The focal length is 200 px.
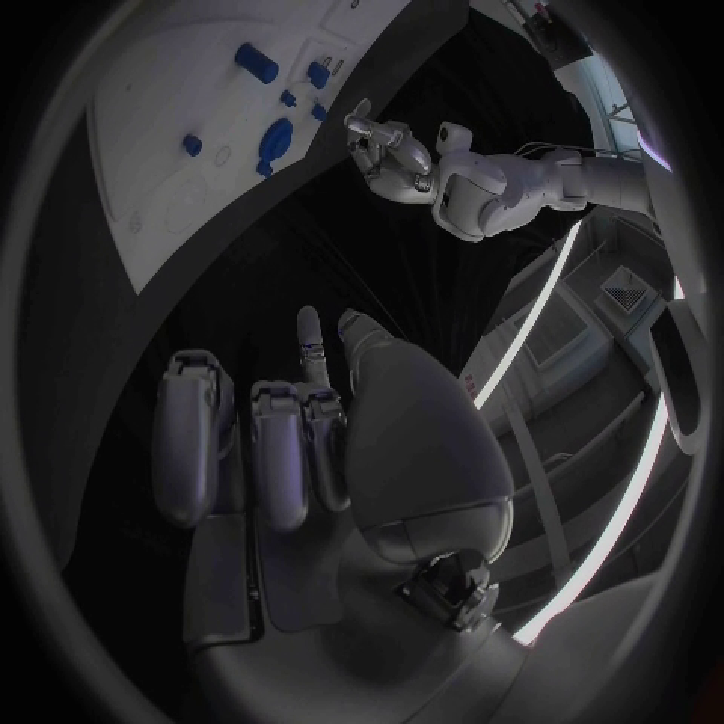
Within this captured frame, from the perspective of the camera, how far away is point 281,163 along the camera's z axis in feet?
0.663

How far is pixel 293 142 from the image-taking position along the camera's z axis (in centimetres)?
18.5

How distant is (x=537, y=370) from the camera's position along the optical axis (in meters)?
1.793

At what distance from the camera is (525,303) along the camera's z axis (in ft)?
7.107
